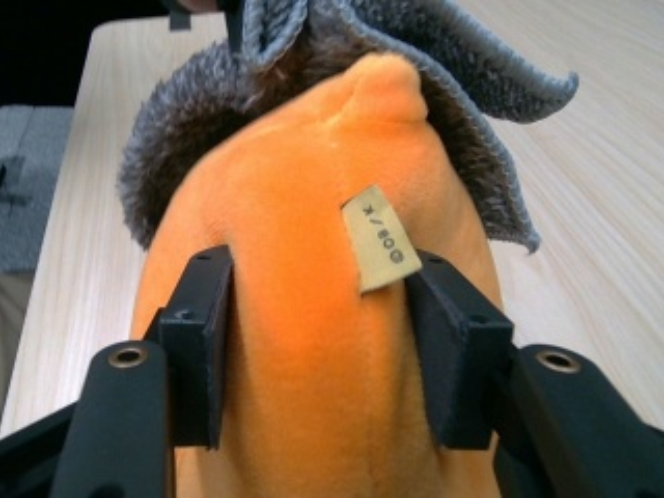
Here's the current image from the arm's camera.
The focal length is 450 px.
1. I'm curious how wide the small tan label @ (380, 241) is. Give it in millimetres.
11
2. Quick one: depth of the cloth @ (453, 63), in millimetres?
133
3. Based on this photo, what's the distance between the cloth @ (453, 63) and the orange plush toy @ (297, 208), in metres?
0.081
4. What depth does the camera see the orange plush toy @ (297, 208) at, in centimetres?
8.9
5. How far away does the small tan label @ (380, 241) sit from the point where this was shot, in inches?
3.4
